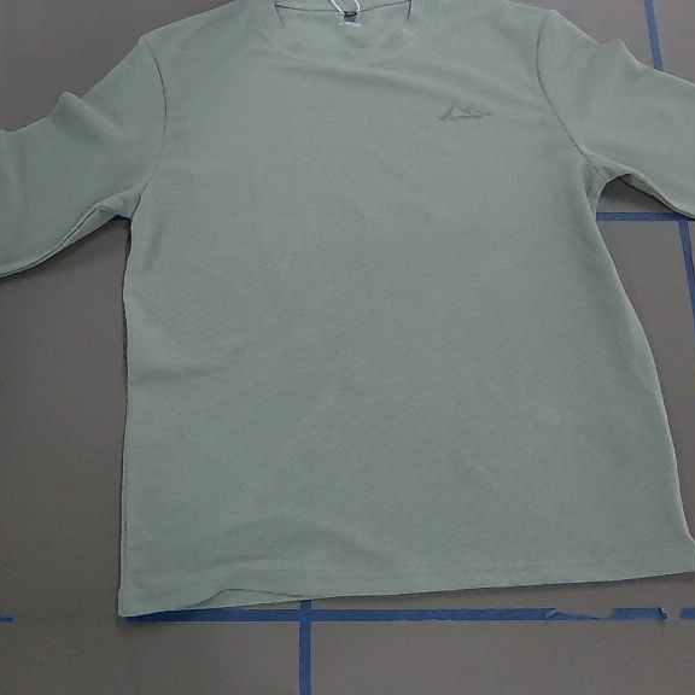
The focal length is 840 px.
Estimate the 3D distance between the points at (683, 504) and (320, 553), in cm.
34.3
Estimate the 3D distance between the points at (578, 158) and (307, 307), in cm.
33.6
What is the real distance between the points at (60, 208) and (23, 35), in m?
0.234
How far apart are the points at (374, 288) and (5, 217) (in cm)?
39.6
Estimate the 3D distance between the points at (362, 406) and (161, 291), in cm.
23.7
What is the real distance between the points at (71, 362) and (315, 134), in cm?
35.8
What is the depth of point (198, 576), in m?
0.755
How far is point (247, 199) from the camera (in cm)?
90.3
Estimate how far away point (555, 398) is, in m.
0.828
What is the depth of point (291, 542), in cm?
77.3
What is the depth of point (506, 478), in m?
0.798
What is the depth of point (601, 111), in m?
0.941
